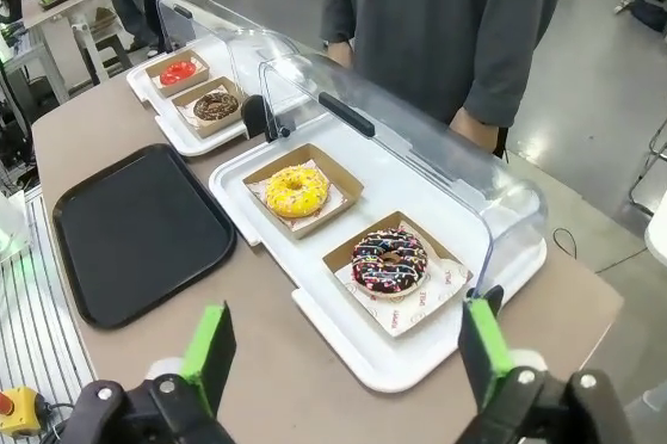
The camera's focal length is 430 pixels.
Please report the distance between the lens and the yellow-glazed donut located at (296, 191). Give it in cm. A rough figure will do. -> About 60 cm
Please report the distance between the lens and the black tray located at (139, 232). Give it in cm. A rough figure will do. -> About 64 cm
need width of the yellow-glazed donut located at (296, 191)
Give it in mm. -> About 88 mm
